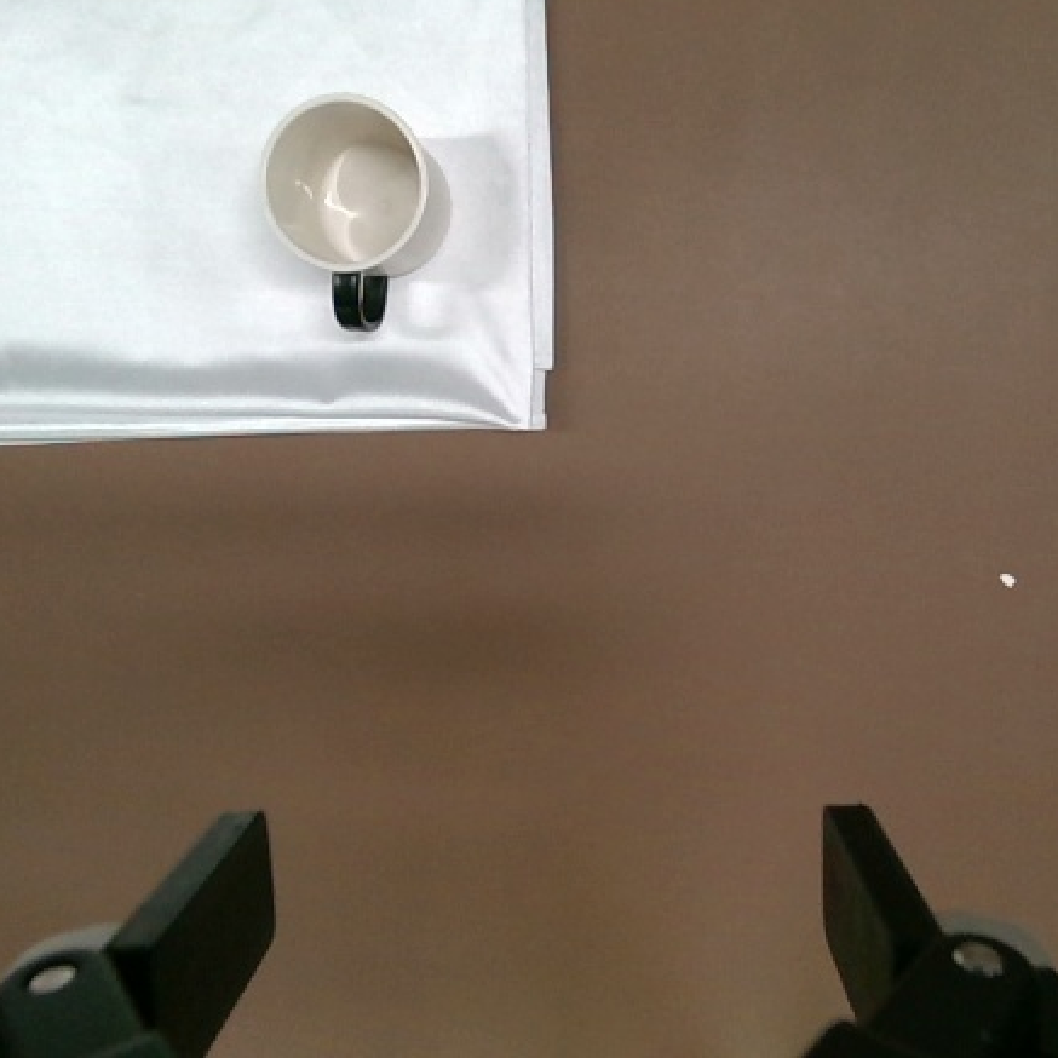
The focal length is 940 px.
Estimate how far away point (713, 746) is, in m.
0.626
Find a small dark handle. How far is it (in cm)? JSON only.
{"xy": [359, 294], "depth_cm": 56.1}
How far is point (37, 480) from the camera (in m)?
0.626
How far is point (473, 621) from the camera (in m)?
0.624
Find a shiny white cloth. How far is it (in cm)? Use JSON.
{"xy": [64, 71], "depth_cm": 59.3}
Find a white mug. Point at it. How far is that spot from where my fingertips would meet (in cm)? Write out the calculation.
Where the fingertips would meet: at (549, 821), depth ≈ 16.4 cm
White mug: at (354, 187), depth ≈ 59.4 cm
Forward = object depth - fingertip depth = 59.4 - 16.4 = 43.0 cm
Right of the fingertips ≈ -15.2 cm
Down from the fingertips ≈ -24.6 cm
Total distance = sqrt(forward^2 + right^2 + down^2) = sqrt(43.0^2 + (-15.2)^2 + (-24.6)^2) = 51.8 cm
